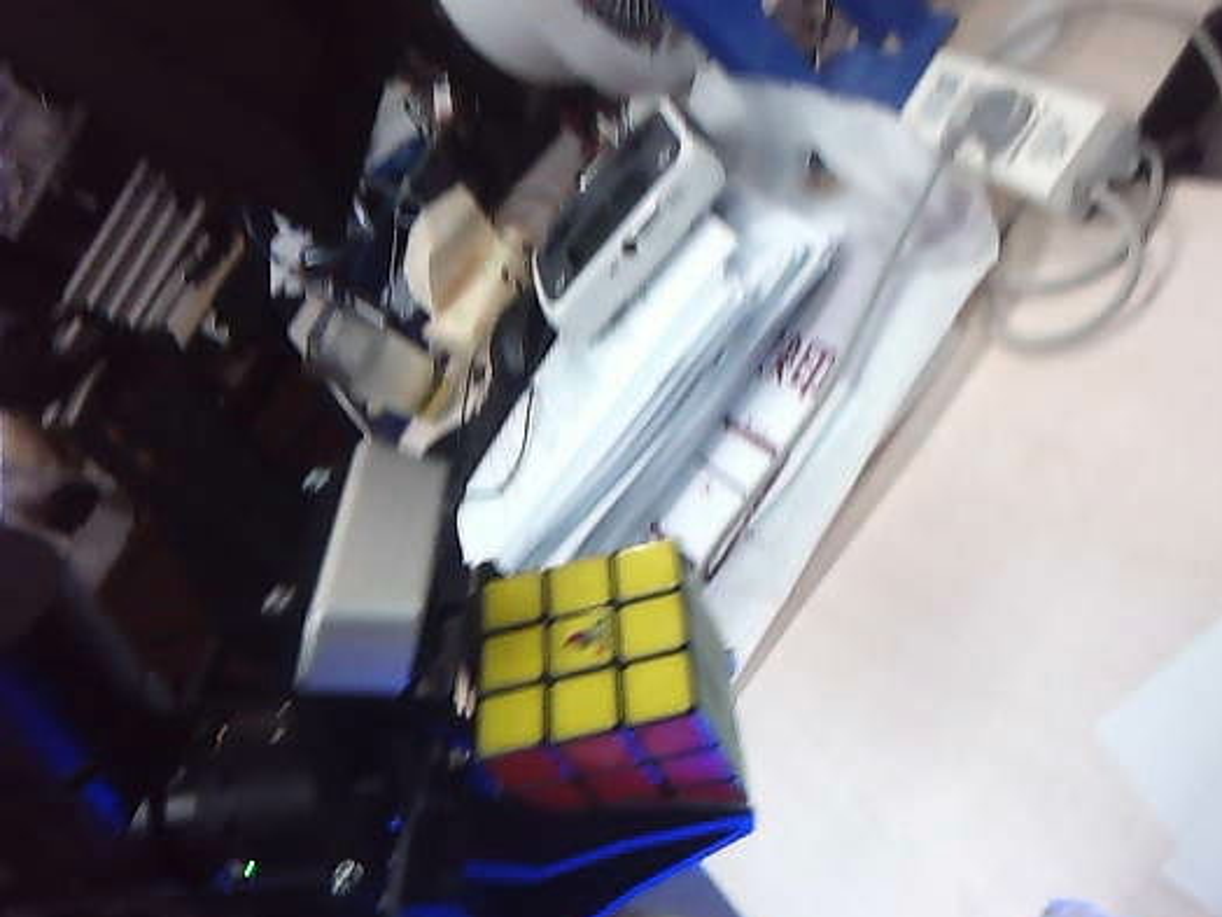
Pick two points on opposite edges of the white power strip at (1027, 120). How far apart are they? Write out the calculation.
Physical size ~ 6.1 cm
Edge pixels: (998, 185), (1045, 83)
Size in the image = sqrt((1045 - 998)**2 + (185 - 83)**2) = 112 px
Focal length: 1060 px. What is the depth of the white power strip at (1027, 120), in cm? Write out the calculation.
Distance = focal length * physical size / size in the image = 1060 * 6.1 / 112 = 57.7 cm
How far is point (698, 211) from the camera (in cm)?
73.4
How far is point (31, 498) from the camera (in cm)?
244.2
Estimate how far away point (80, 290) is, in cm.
269.4
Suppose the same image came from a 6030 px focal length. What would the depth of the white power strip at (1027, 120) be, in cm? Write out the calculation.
Distance = focal length * physical size / size in the image = 6030 * 6.1 / 112 = 328.4 cm
